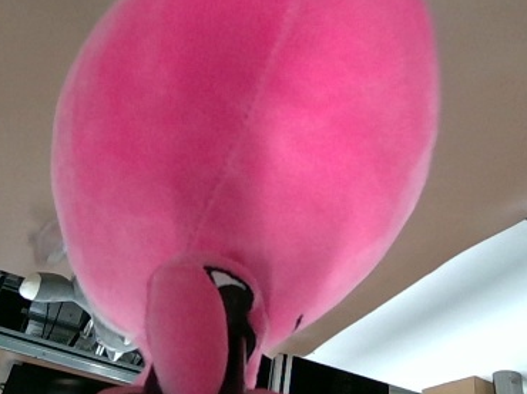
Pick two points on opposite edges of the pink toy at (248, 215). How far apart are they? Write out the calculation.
True span ≈ 12.5 cm
Edges: (63, 89), (353, 286)
Span in the image = √((353 - 63)² + (286 - 89)²) = 351 px
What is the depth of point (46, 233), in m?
0.998
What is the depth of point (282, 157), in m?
0.165
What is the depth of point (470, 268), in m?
0.922
